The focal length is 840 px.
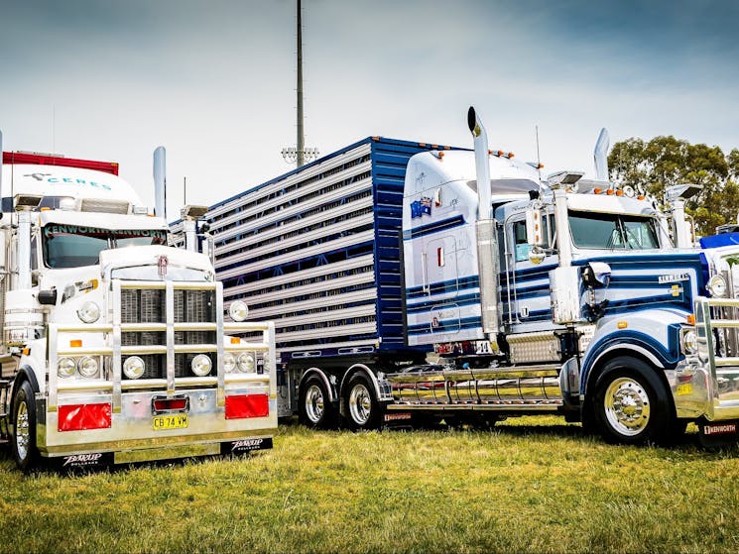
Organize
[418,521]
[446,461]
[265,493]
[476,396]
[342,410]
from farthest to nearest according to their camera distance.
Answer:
1. [342,410]
2. [476,396]
3. [446,461]
4. [265,493]
5. [418,521]

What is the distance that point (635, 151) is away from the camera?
3447 centimetres

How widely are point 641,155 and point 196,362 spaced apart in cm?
2889

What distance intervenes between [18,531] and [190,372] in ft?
12.2

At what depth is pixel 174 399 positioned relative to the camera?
8938mm

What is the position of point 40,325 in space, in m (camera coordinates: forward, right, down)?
(9.90, -3.90, 0.58)

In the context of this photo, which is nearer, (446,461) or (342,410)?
(446,461)

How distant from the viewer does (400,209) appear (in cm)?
1323

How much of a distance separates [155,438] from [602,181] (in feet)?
23.0

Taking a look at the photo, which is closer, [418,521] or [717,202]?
[418,521]

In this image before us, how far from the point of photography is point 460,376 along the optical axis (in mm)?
11789

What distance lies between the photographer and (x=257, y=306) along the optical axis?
16.1 m

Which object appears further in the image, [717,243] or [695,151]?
[695,151]

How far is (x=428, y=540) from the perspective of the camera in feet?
16.9

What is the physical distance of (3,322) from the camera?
10.1 meters

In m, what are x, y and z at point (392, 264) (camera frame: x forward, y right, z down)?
(13.05, 0.36, -0.20)

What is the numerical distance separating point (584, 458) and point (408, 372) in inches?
179

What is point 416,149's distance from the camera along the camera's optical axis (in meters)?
13.5

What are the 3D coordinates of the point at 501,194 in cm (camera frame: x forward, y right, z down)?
(1188, 187, -117)

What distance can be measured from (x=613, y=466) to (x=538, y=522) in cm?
262

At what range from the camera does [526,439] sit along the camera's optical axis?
411 inches

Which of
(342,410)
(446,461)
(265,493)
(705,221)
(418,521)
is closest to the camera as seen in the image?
(418,521)

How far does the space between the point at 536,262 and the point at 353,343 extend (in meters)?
3.73
